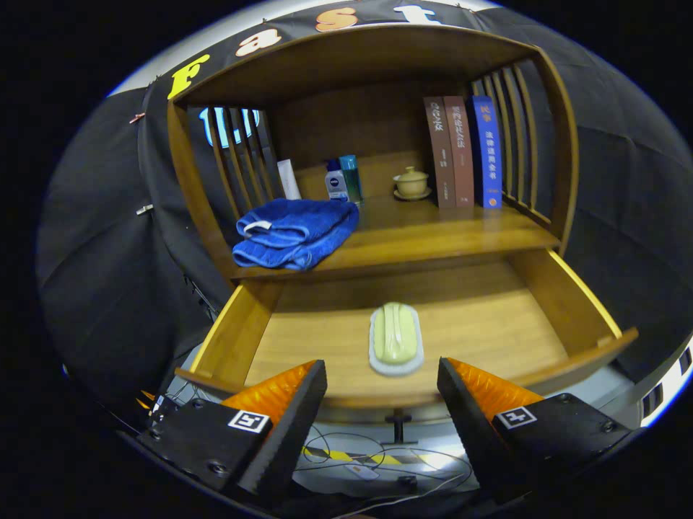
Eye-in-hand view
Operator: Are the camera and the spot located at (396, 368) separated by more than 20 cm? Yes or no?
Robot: yes
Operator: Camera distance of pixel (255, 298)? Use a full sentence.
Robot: The camera sees pixel (255, 298) at a depth of 39.6 cm.
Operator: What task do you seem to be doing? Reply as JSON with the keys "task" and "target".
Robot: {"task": "reaching toward or placing an item in the open drawer", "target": "pale green oblong item with a white rim"}
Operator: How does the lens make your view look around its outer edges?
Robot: Curved fisheye view with black corners
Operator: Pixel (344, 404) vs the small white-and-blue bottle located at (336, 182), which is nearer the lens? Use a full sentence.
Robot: Between pixel (344, 404) and the small white-and-blue bottle located at (336, 182), the one closer to the camera is pixel (344, 404).
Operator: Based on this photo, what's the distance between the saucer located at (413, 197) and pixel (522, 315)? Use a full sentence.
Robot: The vector from the saucer located at (413, 197) to pixel (522, 315) has a length of 35.3 cm.
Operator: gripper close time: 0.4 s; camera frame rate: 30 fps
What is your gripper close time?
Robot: My gripper close time is 0.4 s.
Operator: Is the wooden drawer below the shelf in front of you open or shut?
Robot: Open
